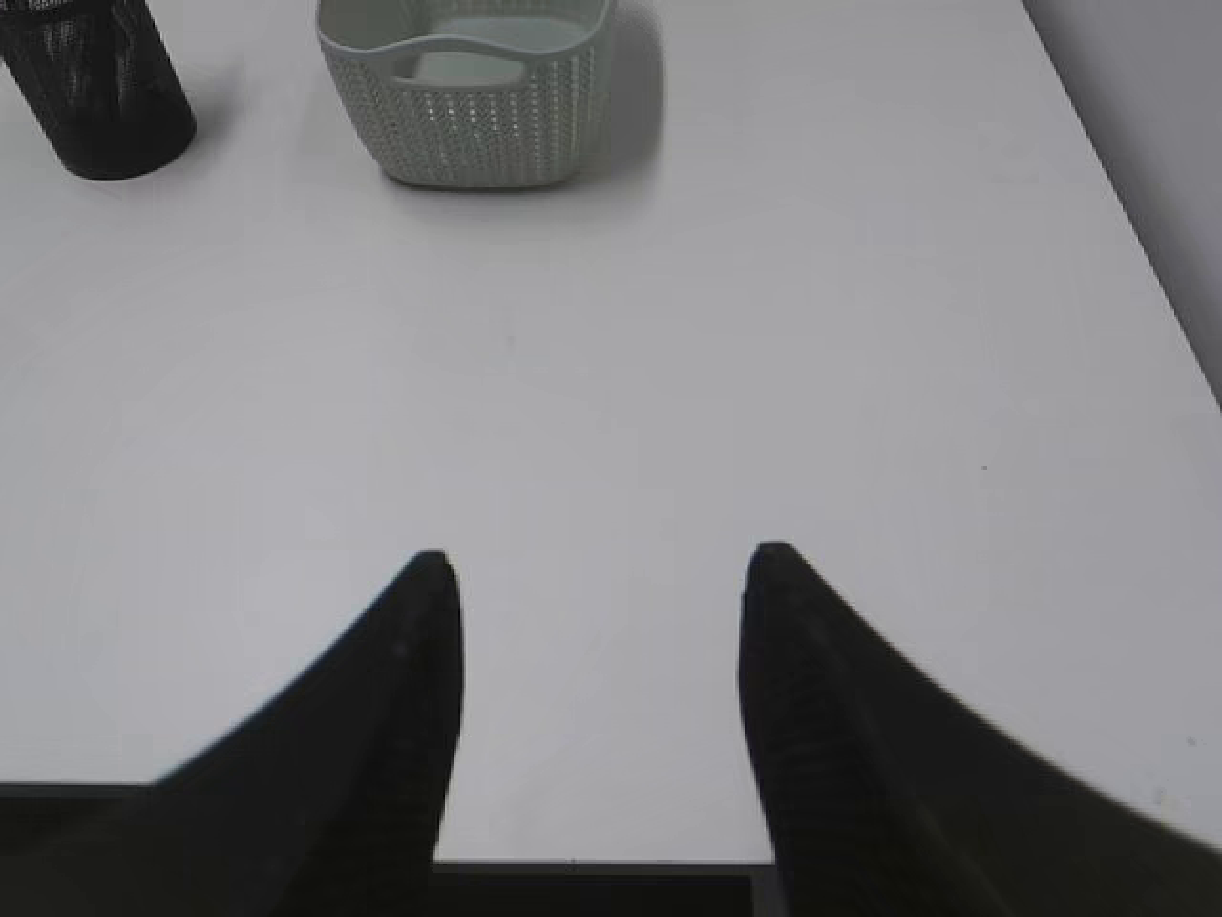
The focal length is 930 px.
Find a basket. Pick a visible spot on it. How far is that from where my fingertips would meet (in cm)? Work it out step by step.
Where the fingertips would meet: at (606, 620), depth ~ 12.1 cm
Basket: at (468, 94), depth ~ 45.7 cm
Ahead = object depth - fingertip depth = 45.7 - 12.1 = 33.6 cm
Right of the fingertips ~ -7.0 cm
Down from the fingertips ~ -18.5 cm
Straight-line distance = sqrt(ahead**2 + right**2 + down**2) = sqrt(33.6**2 + (-7.0)**2 + (-18.5)**2) = 39.0 cm
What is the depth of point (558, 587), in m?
0.358
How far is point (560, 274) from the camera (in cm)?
47.0
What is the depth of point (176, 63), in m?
0.601
